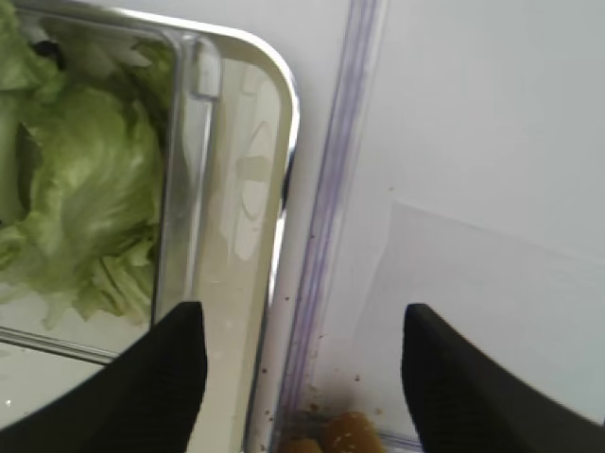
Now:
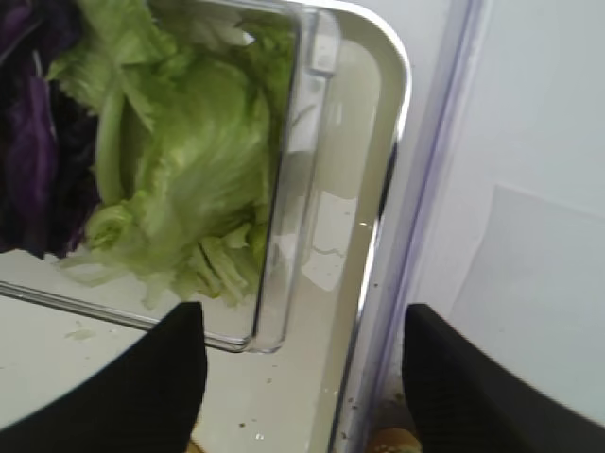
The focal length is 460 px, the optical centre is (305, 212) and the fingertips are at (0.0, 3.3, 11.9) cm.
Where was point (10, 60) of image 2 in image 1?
out of view
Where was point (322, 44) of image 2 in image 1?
[205, 69]
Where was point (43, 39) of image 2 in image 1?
out of view
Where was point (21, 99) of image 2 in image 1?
out of view
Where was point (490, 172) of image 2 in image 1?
[387, 189]
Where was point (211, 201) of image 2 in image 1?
[97, 222]
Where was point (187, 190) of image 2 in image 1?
[74, 211]
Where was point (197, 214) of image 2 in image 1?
[84, 235]
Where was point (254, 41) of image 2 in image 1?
[152, 63]
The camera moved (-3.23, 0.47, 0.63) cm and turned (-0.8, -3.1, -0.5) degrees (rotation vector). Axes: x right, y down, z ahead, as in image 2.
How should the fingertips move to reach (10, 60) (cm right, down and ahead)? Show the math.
Match in image 1: out of view, so can't triangulate
Depth by eye ~ 19.0 cm
Right of the camera ~ -12.0 cm
Down from the camera ~ -6.2 cm
From the fingertips = (right, down, depth) - fingertips = (-12.0, -6.2, 19.0) - (0.0, 3.3, 11.9) = (-12.0, -9.5, 7.1) cm
Would the fingertips close on that exact spot? no
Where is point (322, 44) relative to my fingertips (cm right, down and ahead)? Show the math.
Match in image 1: (205, 69)
Lens distortion: small
Corrected for the turn = (205, 69) rotated by (0.8, 3.1, 0.5) degrees = (232, 63)
Parallax in x = 232 - 322 = -90 px
Pixels from centre = 232 - 305 = -73 px
Depth = (focal length * move right - pixels from centre * move ahead) / parallax = (460 * (-3.23) - (-73) * 0.63) / (-90) = (-1485.8 - (-45.99)) / (-90) = -1439.81 / (-90) = 16.0 cm
Right of the camera = (x - centre x) * depth / focal length = (322 - 305) * 16.0 / 460 = 0.6 cm
Down from the camera = (y - centre y) * depth / focal length = (44 - 212) * 16.0 / 460 = -5.8 cm
From the fingertips = (right, down, depth) - fingertips = (0.6, -5.8, 16.0) - (0.0, 3.3, 11.9) = (0.6, -9.1, 4.1) cm
Would the fingertips close on that exact spot? no
